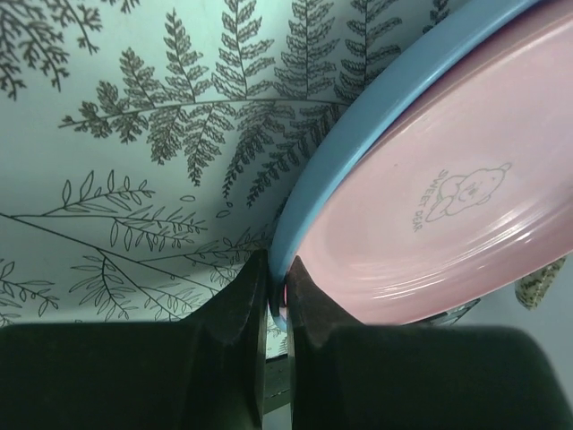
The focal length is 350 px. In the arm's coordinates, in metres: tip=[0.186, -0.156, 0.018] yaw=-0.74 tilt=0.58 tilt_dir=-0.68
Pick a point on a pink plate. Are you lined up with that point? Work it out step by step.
Pink plate: pixel (448, 197)
Spot straight below the gripper: (267, 249)
Error right in the image ≈ 0.088 m
Error up in the image ≈ 0.004 m
Image right, in the arm's axes = (cos(yaw), sin(yaw)) = (cos(-0.74), sin(-0.74)) = (0.738, -0.674)
Image up, in the arm's axes = (-sin(yaw), cos(yaw)) = (0.674, 0.738)
Move = error right · image right + error up · image up = 0.088 · (0.738, -0.674) + 0.004 · (0.674, 0.738) = (0.068, -0.056) m
Target = tip + move = (0.186, -0.156) + (0.068, -0.056) = (0.254, -0.212) m
Distance to move = √(0.068² + (-0.056)²) = 0.088 m
Lined up (within 0.02 m)? 0.088 ≥ 0.02, so no
